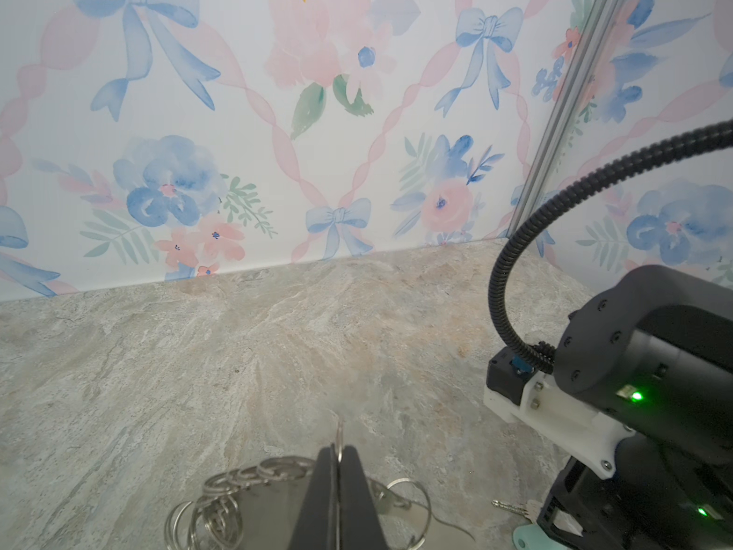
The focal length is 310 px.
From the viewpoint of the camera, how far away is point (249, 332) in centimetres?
44.0

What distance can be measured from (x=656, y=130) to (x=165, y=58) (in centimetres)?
80.8

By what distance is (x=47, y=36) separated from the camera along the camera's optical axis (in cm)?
35.1

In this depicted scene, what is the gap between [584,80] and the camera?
0.691 meters

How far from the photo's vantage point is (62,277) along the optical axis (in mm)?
466

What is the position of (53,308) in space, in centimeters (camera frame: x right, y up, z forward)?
(-46.4, -4.7, 42.1)

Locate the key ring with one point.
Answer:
(235, 510)

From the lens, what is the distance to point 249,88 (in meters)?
0.474

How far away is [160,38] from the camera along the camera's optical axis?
1.317 feet

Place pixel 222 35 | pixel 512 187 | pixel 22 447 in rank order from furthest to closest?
pixel 512 187
pixel 222 35
pixel 22 447

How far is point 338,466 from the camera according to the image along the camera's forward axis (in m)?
0.082

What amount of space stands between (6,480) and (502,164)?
901 mm

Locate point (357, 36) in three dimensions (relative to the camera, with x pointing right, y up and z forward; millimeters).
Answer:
(-18, 352, 503)

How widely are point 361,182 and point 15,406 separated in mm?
575

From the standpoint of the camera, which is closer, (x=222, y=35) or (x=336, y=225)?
(x=222, y=35)

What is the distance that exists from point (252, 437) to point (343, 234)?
42.7 centimetres

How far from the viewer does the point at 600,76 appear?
675 millimetres

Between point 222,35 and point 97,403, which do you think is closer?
point 97,403
